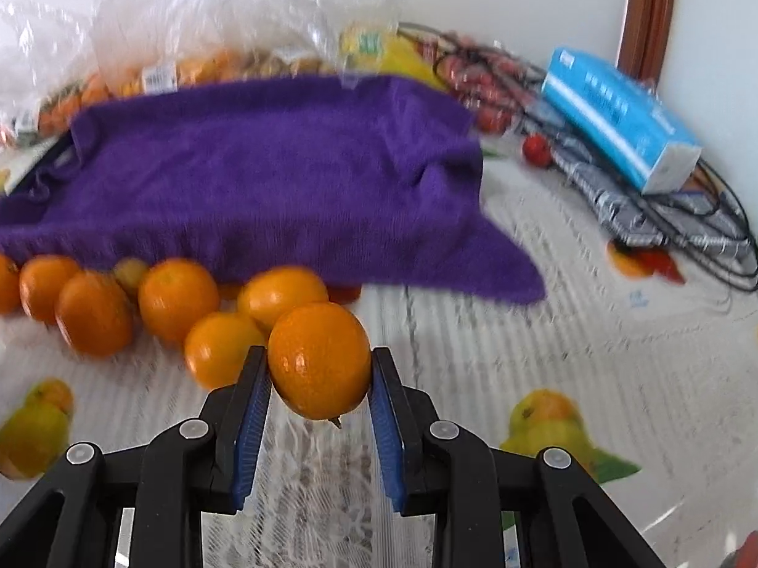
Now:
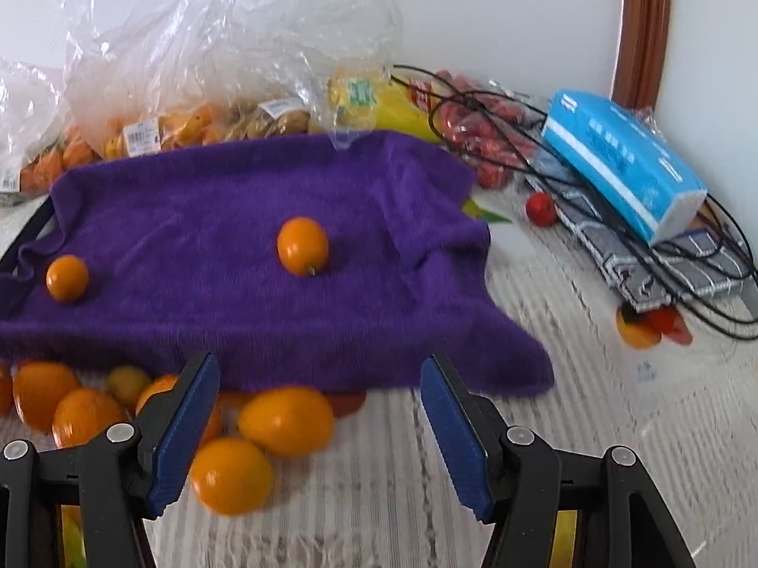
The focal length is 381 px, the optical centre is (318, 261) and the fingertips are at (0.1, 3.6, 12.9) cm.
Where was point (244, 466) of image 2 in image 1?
[238, 341]
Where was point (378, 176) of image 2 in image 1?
[383, 113]
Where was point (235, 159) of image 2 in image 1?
[247, 96]
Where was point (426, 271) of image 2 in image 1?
[422, 183]
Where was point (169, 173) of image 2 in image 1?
[184, 109]
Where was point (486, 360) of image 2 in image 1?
[477, 260]
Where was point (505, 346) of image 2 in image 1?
[496, 251]
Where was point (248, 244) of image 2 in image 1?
[257, 164]
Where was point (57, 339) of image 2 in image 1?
[67, 238]
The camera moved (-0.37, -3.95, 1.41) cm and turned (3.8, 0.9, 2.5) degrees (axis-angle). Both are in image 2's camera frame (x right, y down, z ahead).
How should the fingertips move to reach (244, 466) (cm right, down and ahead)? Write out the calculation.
Same point in image 1: (238, 341)
Lens distortion: too large to triangulate
Depth by eye ~ 13.2 cm
Right of the camera ~ -2.9 cm
Down from the camera ~ 8.1 cm
Offset = (right, down, depth) - fingertips = (-2.9, 8.1, 13.2) - (0.1, 3.6, 12.9) = (-3.0, 4.5, 0.3) cm
If I closed now, would that point be between the fingertips? no
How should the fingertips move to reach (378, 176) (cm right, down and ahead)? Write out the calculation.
Same point in image 1: (383, 113)
Lens distortion: too large to triangulate
Depth by eye ~ 29.6 cm
Right of the camera ~ 4.8 cm
Down from the camera ~ -6.8 cm
Offset = (right, down, depth) - fingertips = (4.8, -6.8, 29.6) - (0.1, 3.6, 12.9) = (4.7, -10.4, 16.7) cm
If I closed now, would that point be between the fingertips? no
